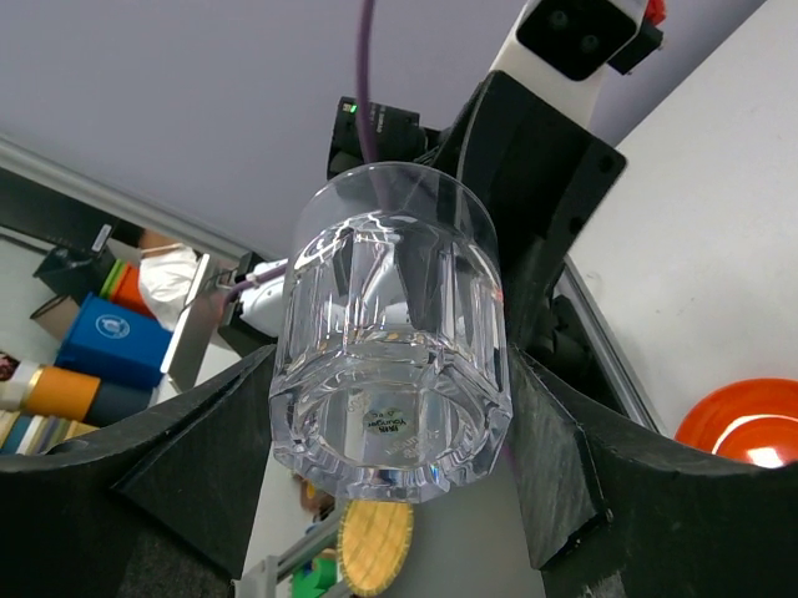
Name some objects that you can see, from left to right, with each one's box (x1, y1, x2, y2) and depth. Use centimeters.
blue box: [55, 295, 171, 390]; 249.2 cm
green object: [99, 259, 126, 299]; 271.1 cm
yellow round object: [338, 501, 413, 597]; 75.0 cm
orange plate: [676, 379, 798, 467]; 40.3 cm

